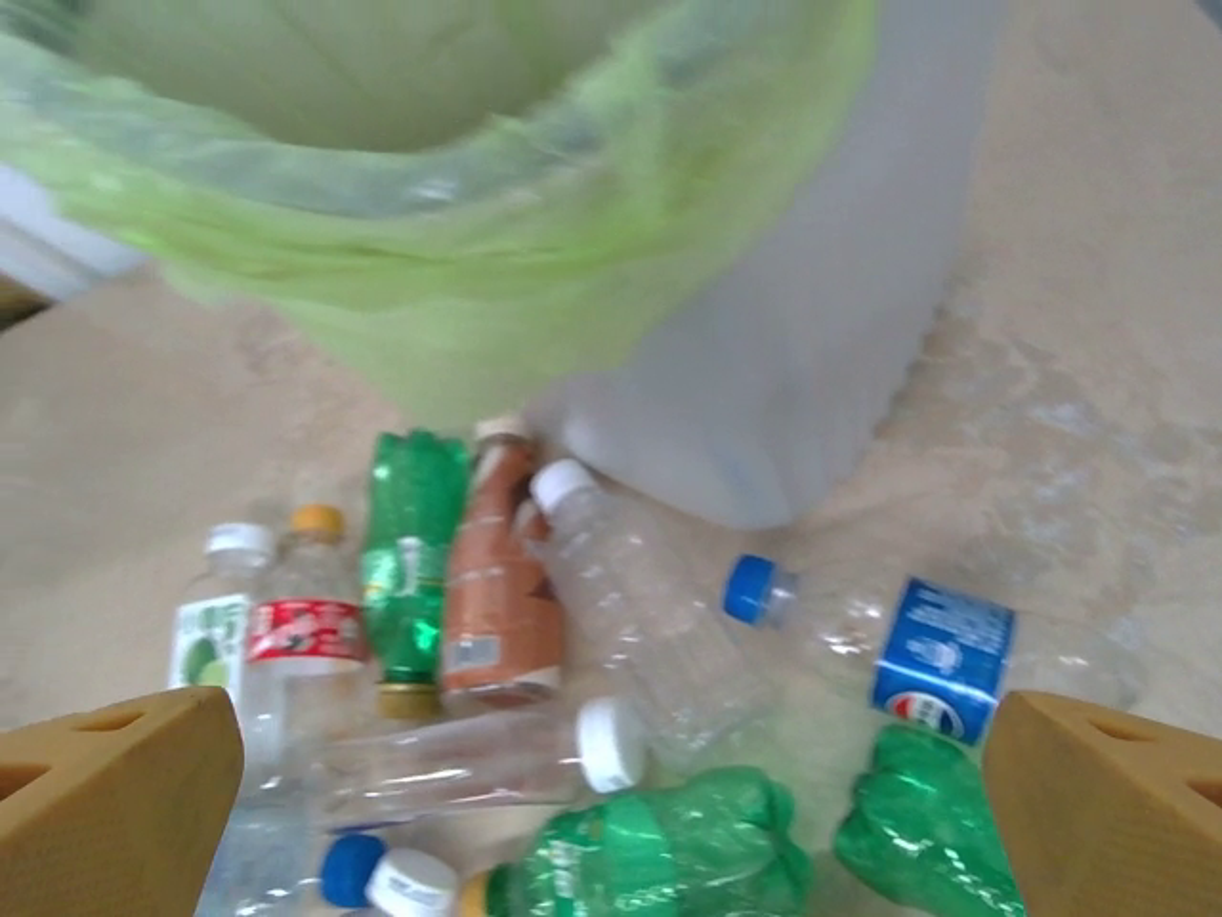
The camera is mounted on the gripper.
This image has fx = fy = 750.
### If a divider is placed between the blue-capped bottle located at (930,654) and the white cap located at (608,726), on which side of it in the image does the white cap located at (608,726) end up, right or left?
left

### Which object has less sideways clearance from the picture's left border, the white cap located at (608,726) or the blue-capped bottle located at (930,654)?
the white cap

